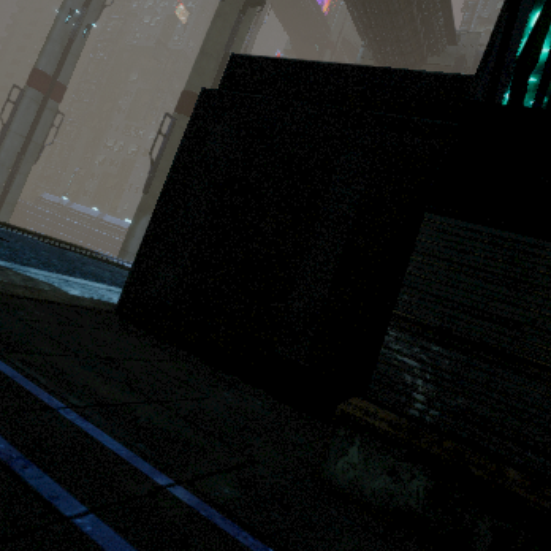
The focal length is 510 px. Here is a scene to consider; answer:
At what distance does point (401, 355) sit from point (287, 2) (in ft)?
184

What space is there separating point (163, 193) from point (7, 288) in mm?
1121

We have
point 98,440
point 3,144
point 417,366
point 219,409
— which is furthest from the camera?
point 3,144

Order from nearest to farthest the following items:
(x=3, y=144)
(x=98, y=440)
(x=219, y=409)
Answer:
(x=98, y=440), (x=219, y=409), (x=3, y=144)

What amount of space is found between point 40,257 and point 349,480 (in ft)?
14.0

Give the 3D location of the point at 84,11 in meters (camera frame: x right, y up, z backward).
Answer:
(-10.60, 14.59, -25.31)

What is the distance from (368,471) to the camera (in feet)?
5.76

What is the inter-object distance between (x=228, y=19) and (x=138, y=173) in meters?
58.1

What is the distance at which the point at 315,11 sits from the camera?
169ft

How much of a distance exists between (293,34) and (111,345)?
200 ft

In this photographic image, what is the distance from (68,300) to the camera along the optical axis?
310 centimetres

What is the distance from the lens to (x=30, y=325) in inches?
86.9

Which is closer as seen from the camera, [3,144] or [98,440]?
[98,440]

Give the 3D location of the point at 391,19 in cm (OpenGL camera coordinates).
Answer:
(605, 1351, -2590)

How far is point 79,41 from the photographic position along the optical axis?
2589 cm

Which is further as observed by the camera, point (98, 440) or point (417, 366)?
point (417, 366)

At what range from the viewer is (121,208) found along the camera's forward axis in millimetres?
75262

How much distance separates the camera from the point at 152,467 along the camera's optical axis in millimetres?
1343

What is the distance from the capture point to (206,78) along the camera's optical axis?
2047 centimetres

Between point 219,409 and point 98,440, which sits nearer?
point 98,440

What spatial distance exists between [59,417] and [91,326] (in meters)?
1.37

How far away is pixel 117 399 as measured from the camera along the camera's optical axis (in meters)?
1.73

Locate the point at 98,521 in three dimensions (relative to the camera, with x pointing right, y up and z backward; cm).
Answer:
(-34, -46, -101)
